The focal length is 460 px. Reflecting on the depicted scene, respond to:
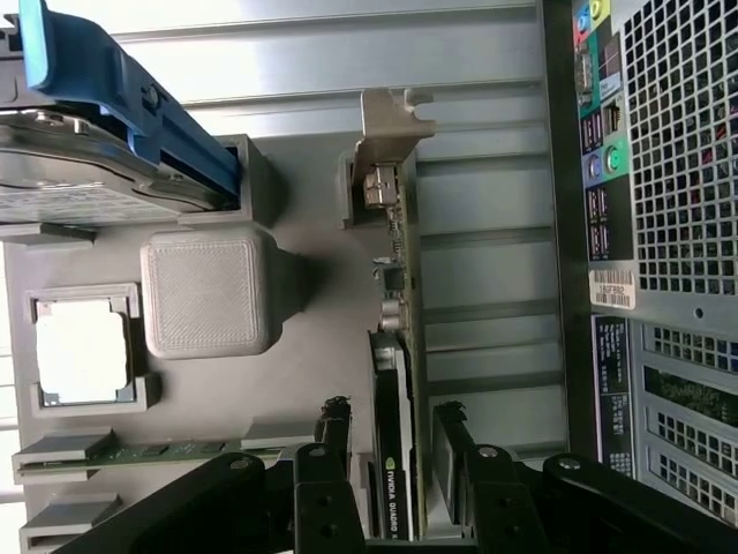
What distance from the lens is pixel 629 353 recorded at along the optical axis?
233 mm

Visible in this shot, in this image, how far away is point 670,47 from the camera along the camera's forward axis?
16.3 centimetres

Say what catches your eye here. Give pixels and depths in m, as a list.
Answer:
- gpu (392, 381): 0.165 m

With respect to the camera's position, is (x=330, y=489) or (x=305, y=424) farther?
(x=305, y=424)

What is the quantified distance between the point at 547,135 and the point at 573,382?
0.419 ft

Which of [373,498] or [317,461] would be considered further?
[373,498]

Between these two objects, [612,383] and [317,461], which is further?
[612,383]

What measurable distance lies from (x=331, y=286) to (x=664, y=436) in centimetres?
17.6

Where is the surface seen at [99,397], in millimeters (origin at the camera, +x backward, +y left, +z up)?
(-225, 134, -57)

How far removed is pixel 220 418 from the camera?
24.1cm

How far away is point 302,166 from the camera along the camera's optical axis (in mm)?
240

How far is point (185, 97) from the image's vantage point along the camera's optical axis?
9.52 inches

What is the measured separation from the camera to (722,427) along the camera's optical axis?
17.6cm

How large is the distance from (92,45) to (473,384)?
0.721ft

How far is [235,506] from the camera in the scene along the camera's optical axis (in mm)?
92

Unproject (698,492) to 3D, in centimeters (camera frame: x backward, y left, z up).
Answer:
(-19.0, -14.0, -8.9)

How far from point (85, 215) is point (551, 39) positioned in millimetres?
234

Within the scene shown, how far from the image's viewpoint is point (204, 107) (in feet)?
0.796
